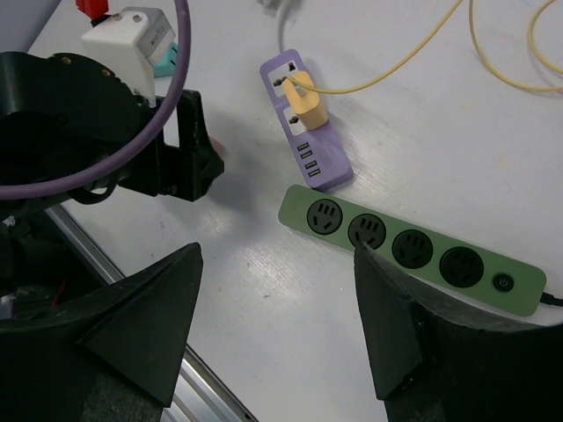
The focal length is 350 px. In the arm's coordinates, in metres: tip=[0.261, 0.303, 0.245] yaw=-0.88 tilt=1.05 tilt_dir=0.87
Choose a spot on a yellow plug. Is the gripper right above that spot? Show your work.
Yellow plug: pixel (305, 103)
Going straight down, the gripper lands at: (351, 257)
Offset right in the picture ≈ -0.028 m
Offset up in the picture ≈ 0.144 m
Picture right, in the arm's axes = (cos(yaw), sin(yaw)) = (cos(-0.88), sin(-0.88)) = (0.637, -0.771)
Picture up, in the arm's axes = (-sin(yaw), cos(yaw)) = (0.771, 0.637)
Move = offset right × picture right + offset up × picture up = -0.028 × (0.637, -0.771) + 0.144 × (0.771, 0.637) = (0.093, 0.113) m
Target = tip + move = (0.261, 0.303) + (0.093, 0.113) = (0.354, 0.416) m
Length of the move = √(0.093² + 0.113²) = 0.146 m
Lined up (within 0.02 m)? 0.146 ≥ 0.02, so no
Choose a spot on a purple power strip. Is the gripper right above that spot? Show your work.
Purple power strip: pixel (321, 158)
Going straight down, the gripper lands at: (351, 257)
Offset right in the picture ≈ -0.023 m
Offset up in the picture ≈ 0.101 m
Picture right, in the arm's axes = (cos(yaw), sin(yaw)) = (cos(-0.88), sin(-0.88)) = (0.637, -0.771)
Picture up, in the arm's axes = (-sin(yaw), cos(yaw)) = (0.771, 0.637)
Move = offset right × picture right + offset up × picture up = -0.023 × (0.637, -0.771) + 0.101 × (0.771, 0.637) = (0.063, 0.082) m
Target = tip + move = (0.261, 0.303) + (0.063, 0.082) = (0.324, 0.385) m
Length of the move = √(0.063² + 0.082²) = 0.103 m
Lined up (within 0.02 m)? 0.103 ≥ 0.02, so no
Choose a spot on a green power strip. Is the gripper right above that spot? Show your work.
Green power strip: pixel (493, 279)
Going straight down, the gripper lands at: (351, 257)
Offset right in the picture ≈ 0.130 m
Offset up in the picture ≈ -0.020 m
Picture right, in the arm's axes = (cos(yaw), sin(yaw)) = (cos(-0.88), sin(-0.88)) = (0.637, -0.771)
Picture up, in the arm's axes = (-sin(yaw), cos(yaw)) = (0.771, 0.637)
Move = offset right × picture right + offset up × picture up = 0.130 × (0.637, -0.771) + (-0.020) × (0.771, 0.637) = (0.067, -0.113) m
Target = tip + move = (0.261, 0.303) + (0.067, -0.113) = (0.328, 0.190) m
Length of the move = √(0.067² + (-0.113)²) = 0.131 m
Lined up (within 0.02 m)? 0.131 ≥ 0.02, so no
